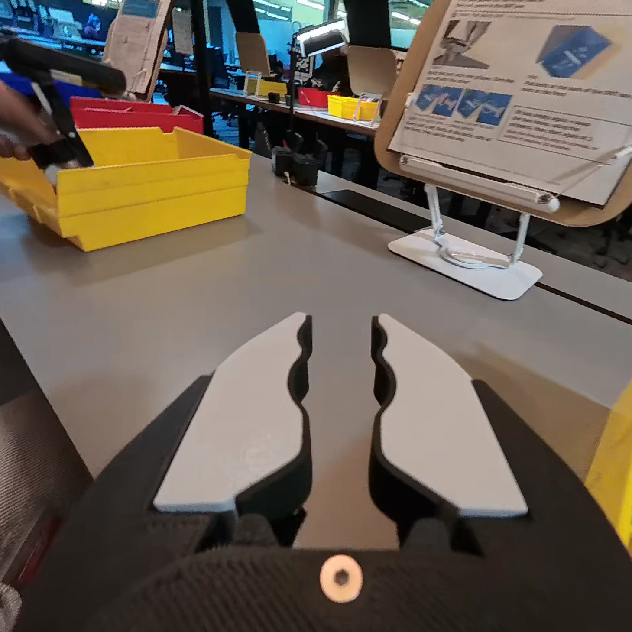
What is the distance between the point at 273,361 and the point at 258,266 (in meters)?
0.407

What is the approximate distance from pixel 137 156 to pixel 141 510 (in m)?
0.738

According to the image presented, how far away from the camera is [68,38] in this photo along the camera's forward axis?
16.916 ft

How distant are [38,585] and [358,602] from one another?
48 millimetres

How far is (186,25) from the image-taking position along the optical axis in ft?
11.733

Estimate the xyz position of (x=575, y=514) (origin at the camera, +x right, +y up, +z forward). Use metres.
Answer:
(0.048, -0.037, 0.057)

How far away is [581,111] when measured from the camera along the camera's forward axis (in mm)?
377

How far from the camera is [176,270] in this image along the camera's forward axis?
46.6cm

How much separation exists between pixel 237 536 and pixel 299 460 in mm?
18

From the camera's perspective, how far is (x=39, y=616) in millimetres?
50

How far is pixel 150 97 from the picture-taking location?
1.181 meters

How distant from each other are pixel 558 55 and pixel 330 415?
1.553ft

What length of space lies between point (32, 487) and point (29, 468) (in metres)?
0.021

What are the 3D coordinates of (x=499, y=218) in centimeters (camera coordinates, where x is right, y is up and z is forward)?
(140.3, 72.0, 258.1)

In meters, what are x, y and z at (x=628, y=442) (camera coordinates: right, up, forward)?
(0.167, -0.068, 0.167)

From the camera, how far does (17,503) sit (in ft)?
0.980

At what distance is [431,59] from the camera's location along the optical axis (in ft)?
1.594

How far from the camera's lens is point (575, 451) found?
0.875 ft
